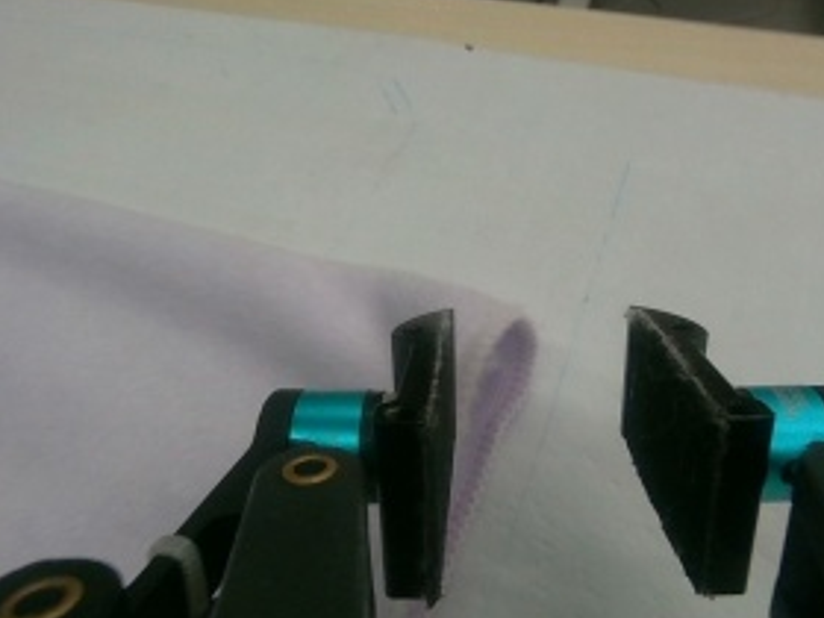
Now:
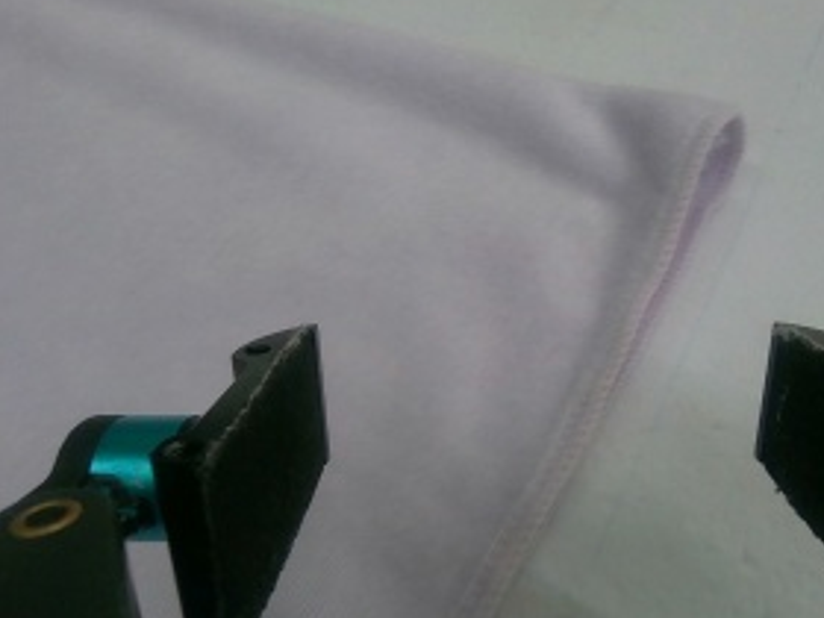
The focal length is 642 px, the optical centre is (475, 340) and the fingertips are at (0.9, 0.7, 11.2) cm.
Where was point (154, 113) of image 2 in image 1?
out of view
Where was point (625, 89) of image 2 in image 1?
[396, 276]
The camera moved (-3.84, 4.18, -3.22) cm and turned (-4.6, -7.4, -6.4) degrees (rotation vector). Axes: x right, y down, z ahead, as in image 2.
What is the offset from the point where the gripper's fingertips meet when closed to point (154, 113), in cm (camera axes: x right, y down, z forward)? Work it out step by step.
In image 1: out of view, so can't triangulate
Depth by eye ≈ 22.4 cm
Right of the camera = (x - centre x) * depth / focal length = (154 - 475) * 22.4 / 642 = -11.2 cm
Down from the camera = (y - centre y) * depth / focal length = (113 - 340) * 22.4 / 642 = -7.9 cm
From the fingertips = (right, down, depth) - fingertips = (-11.2, -7.9, 22.4) - (0.9, 0.7, 11.2) = (-12.1, -8.6, 11.2) cm
Between the fingers? no
